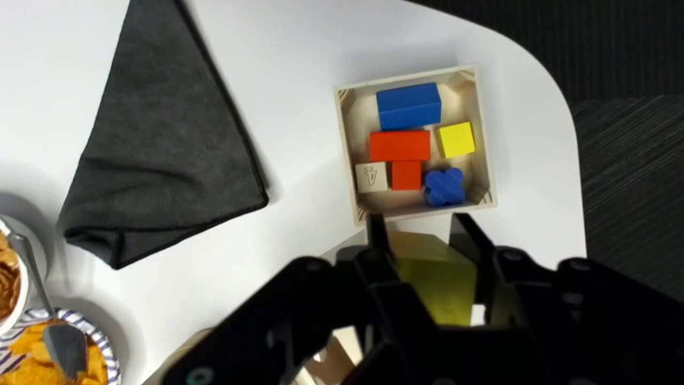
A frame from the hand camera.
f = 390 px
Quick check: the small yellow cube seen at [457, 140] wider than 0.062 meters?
No.
